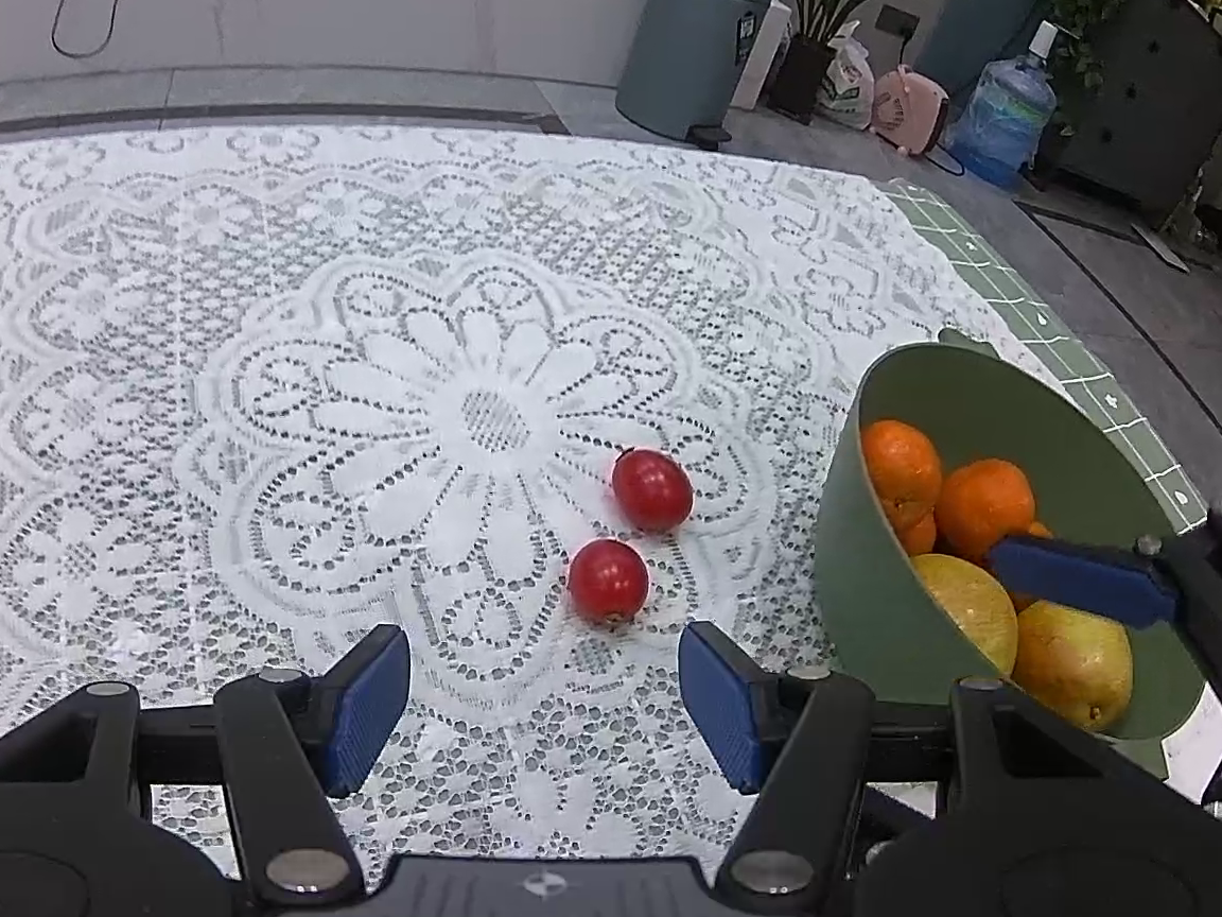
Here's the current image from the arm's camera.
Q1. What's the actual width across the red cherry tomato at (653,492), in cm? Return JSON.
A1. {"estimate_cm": 3.2}

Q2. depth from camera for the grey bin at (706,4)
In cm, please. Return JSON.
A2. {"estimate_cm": 141.6}

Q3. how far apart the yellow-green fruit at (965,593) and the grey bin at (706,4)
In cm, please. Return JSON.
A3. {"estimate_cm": 152.2}

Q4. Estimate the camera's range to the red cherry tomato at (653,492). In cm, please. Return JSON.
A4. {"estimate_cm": 30.9}

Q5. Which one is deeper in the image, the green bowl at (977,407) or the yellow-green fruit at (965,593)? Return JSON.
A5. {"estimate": "green bowl"}

